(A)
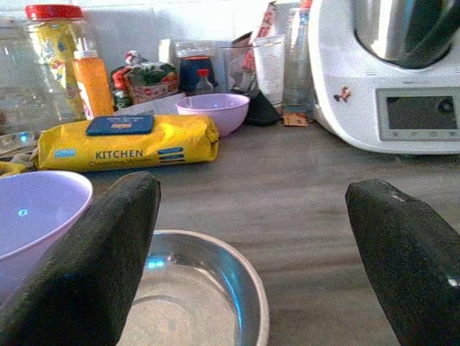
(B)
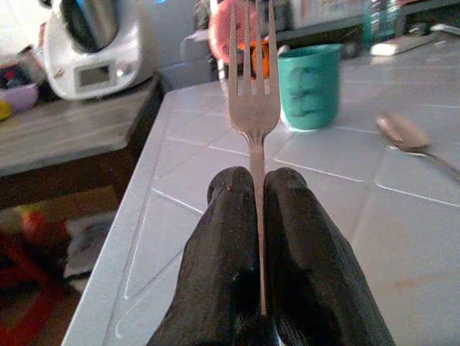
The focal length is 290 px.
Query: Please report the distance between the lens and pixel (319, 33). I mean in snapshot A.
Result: 458 mm.
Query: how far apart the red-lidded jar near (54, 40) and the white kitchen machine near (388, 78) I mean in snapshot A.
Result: Roughly 630 mm.
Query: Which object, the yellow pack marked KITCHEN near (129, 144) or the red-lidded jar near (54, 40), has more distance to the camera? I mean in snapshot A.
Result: The red-lidded jar, by depth.
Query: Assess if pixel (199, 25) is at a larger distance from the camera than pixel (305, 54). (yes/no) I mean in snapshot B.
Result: Yes.
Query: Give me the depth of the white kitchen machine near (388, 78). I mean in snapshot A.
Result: Somewhere near 424 mm.
